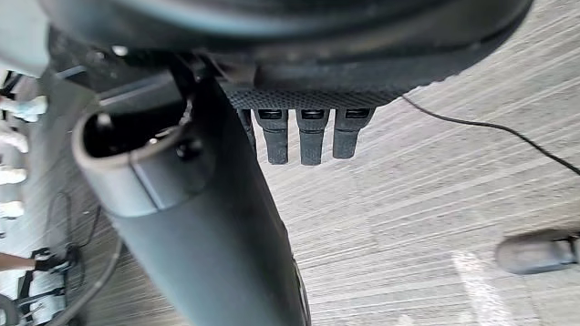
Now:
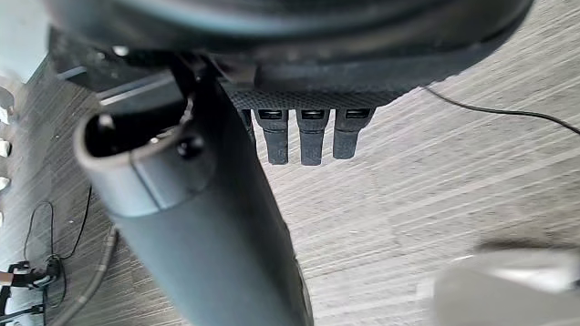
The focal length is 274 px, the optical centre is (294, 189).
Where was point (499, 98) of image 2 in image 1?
[470, 110]
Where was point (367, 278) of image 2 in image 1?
[348, 271]
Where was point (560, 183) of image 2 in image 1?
[520, 191]
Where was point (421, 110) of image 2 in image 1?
[400, 119]
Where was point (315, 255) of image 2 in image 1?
[303, 250]
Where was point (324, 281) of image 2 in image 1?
[310, 273]
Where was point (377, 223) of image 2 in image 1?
[358, 222]
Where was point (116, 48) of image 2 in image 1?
on the gripper
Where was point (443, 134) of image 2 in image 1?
[418, 142]
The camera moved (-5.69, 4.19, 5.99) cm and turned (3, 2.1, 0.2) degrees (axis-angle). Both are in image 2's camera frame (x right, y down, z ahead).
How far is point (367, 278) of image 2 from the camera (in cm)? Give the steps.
In image 1: (348, 271)
Lens distortion: small
Without the rotation = (348, 271) rotated by (-3, -2.1, -0.2) degrees = (339, 286)
Parallax in x = 339 - 367 = -28 px
Pixels from centre = 339 - 294 = 45 px
Depth = (focal length * move right - pixels from centre * move ahead) / parallax = (274 * (-5.69) - 45 * 5.99) / (-28) = (-1559.06 - 269.55) / (-28) = -1828.61 / (-28) = 65.3 cm
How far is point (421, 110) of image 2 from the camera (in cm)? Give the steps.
In image 1: (400, 119)
Lens distortion: small
Without the rotation = (400, 119) rotated by (-3, -2.1, -0.2) degrees = (387, 135)
Parallax in x = 387 - 421 = -34 px
Pixels from centre = 387 - 294 = 93 px
Depth = (focal length * move right - pixels from centre * move ahead) / parallax = (274 * (-5.69) - 93 * 5.99) / (-34) = (-1559.06 - 557.07) / (-34) = -2116.13 / (-34) = 62.2 cm
